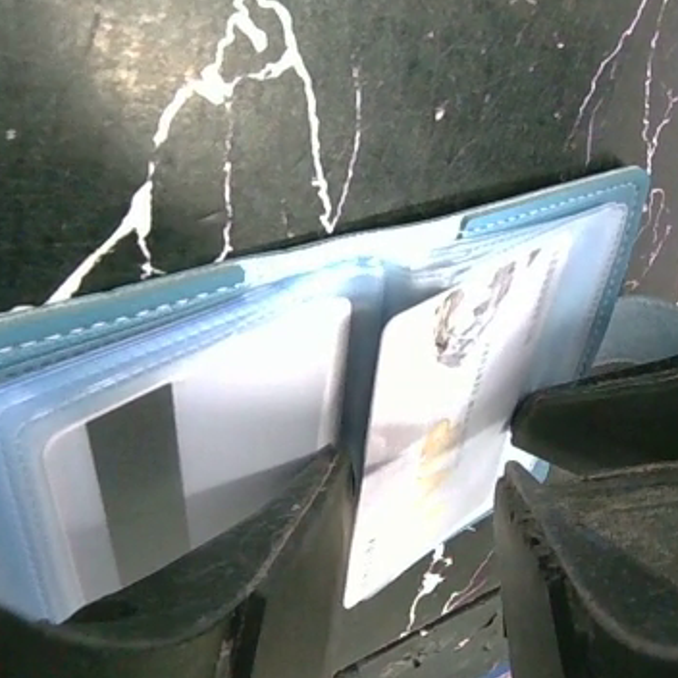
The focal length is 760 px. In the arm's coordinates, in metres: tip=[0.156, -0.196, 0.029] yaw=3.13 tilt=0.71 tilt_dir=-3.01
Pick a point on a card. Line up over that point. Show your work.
Card: at (455, 368)
Going straight down, the gripper lands at: (399, 453)
Gap right in the image ≈ 0.016 m
Gap up in the image ≈ 0.013 m
Image right, in the arm's axes = (cos(yaw), sin(yaw)) = (cos(3.13), sin(3.13)) = (-1.000, 0.012)
Image up, in the arm's axes = (-sin(yaw), cos(yaw)) = (-0.012, -1.000)
Move = gap right × image right + gap up × image up = 0.016 × (-1.000, 0.012) + 0.013 × (-0.012, -1.000) = (-0.016, -0.013) m
Target = tip + move = (0.156, -0.196) + (-0.016, -0.013) = (0.140, -0.209) m
Distance to move = √((-0.016)² + (-0.013)²) = 0.021 m
Lined up already (within 0.02 m)? 0.021 ≥ 0.02, so no
